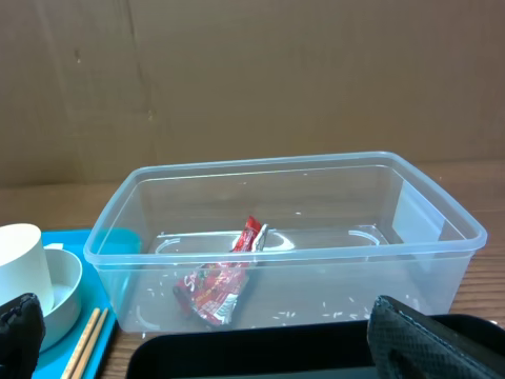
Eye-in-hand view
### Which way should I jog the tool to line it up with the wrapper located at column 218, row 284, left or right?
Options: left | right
right

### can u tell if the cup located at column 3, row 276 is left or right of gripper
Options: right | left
left

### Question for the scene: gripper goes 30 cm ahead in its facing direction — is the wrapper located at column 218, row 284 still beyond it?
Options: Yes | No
No

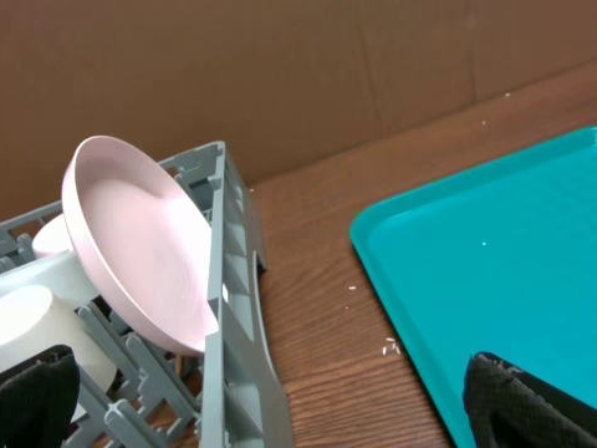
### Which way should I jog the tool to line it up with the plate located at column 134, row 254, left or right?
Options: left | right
left

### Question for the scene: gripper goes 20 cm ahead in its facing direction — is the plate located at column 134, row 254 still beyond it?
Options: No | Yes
No

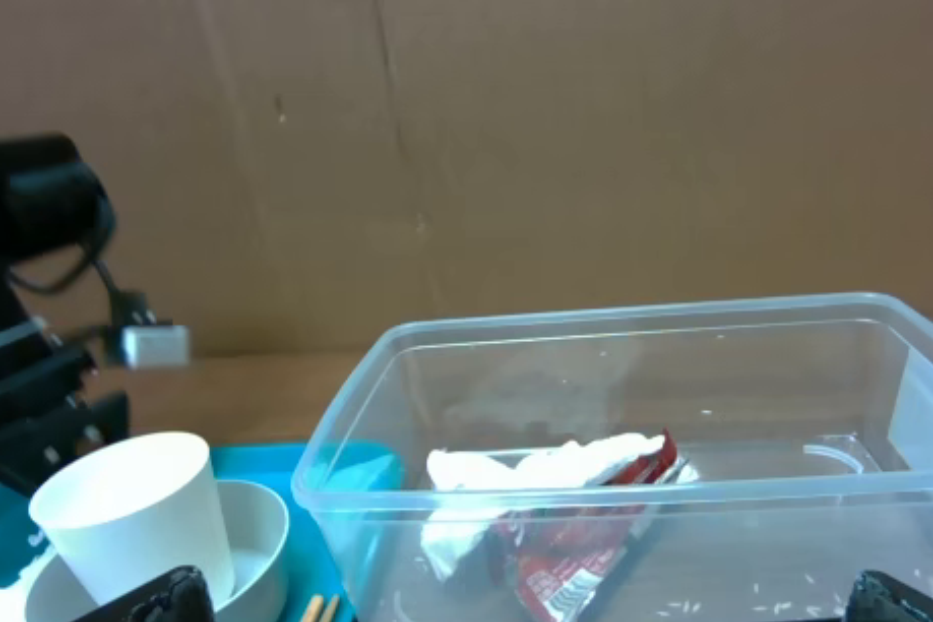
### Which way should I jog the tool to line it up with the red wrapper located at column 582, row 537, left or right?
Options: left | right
right

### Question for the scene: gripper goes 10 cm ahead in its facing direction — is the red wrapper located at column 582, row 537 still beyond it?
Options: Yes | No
Yes

